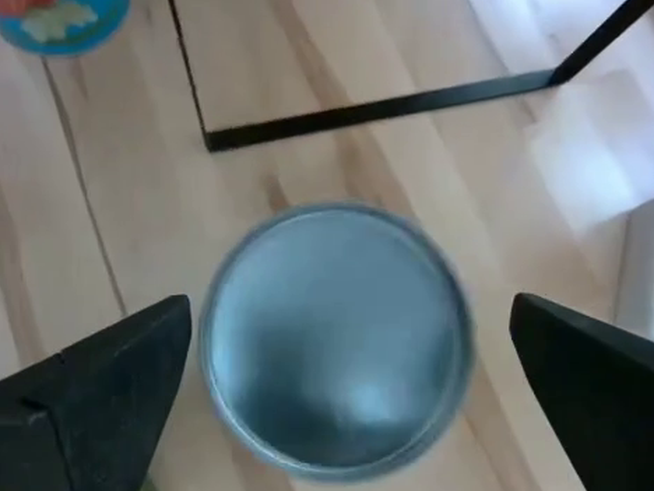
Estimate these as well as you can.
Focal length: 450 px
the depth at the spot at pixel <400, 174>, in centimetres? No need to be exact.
I'd estimate 23 centimetres.
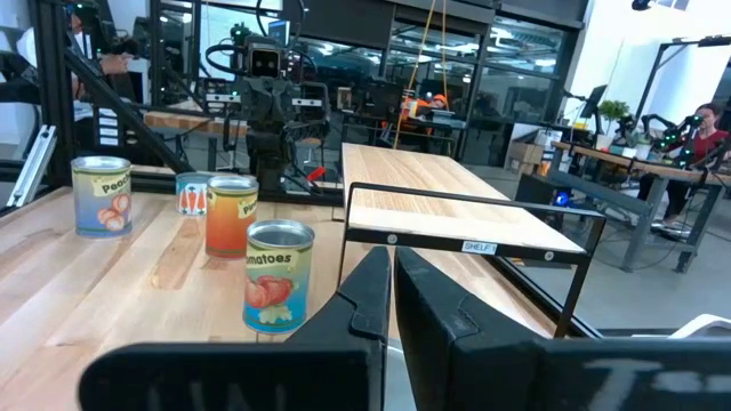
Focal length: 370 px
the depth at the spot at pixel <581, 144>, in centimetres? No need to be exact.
I'd estimate 375 centimetres.
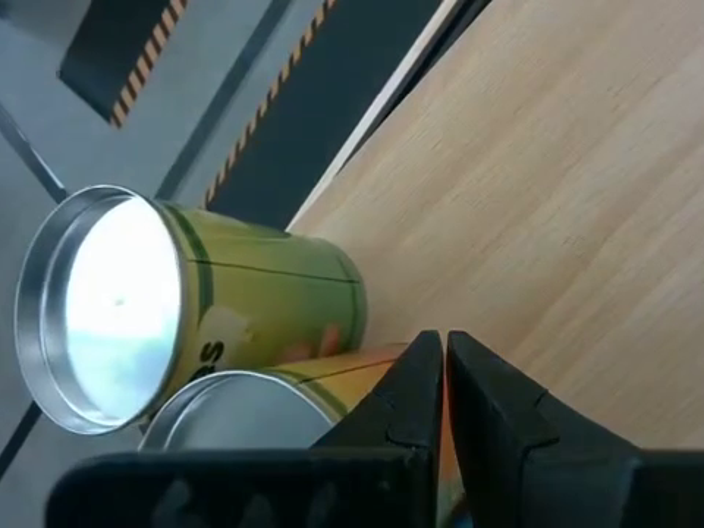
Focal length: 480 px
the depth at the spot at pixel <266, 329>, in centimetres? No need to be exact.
I'd estimate 15 centimetres.
